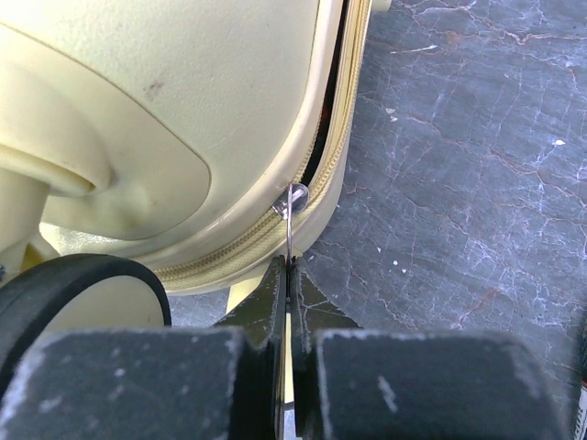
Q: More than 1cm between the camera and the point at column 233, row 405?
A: yes
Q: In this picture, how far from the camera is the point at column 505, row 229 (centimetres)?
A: around 22.6cm
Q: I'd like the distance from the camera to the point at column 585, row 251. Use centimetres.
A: around 21.4cm
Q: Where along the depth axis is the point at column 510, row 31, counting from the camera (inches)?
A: around 10.1in
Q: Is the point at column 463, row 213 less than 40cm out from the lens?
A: yes
